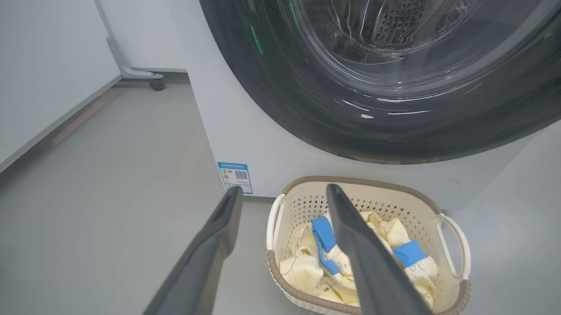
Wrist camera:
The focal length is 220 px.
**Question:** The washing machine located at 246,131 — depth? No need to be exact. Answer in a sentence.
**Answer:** From where the picture was taken, the washing machine located at 246,131 is about 38 centimeters away.

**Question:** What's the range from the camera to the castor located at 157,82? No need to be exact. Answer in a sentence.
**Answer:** From the look of it, the castor located at 157,82 is 94 centimeters from the camera.

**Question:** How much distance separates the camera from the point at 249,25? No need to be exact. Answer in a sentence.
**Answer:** From the viewpoint of this photo, the point at 249,25 is 25 centimeters away.

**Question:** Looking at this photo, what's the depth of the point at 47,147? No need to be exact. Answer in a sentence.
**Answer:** Relative to the camera, the point at 47,147 sits at a depth of 70 centimeters.

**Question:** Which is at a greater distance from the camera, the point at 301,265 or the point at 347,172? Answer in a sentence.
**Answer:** For the point at 301,265 versus the point at 347,172, the deeper object is the point at 347,172.

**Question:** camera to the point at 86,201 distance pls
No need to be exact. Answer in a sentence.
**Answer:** The point at 86,201 lies at roughly 54 centimeters from the camera.

